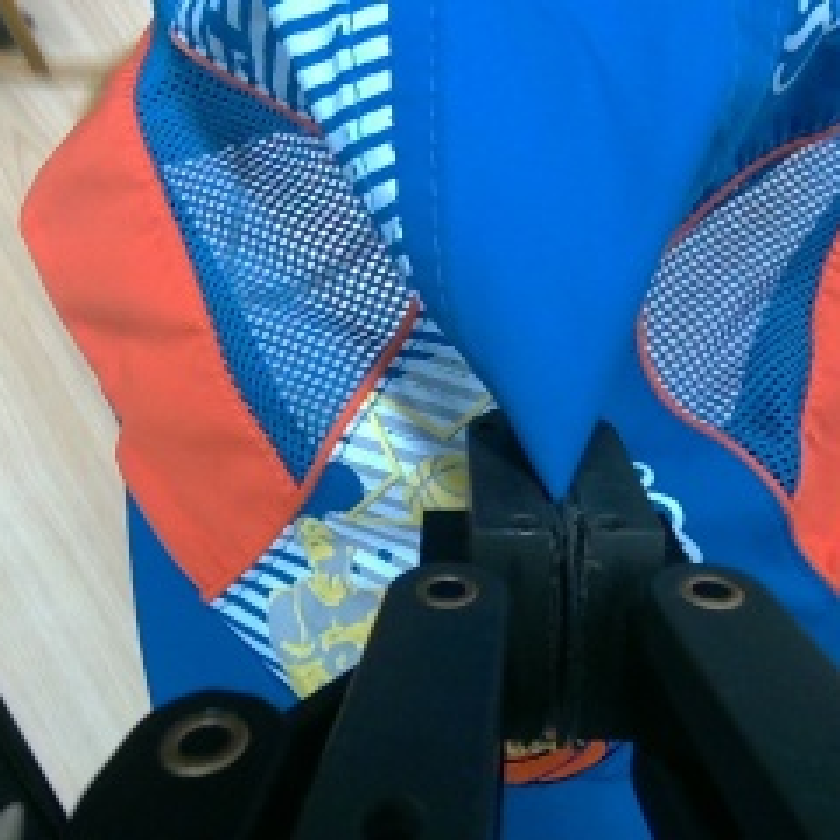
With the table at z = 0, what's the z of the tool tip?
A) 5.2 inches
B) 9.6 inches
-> B)
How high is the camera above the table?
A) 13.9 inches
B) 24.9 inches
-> A)
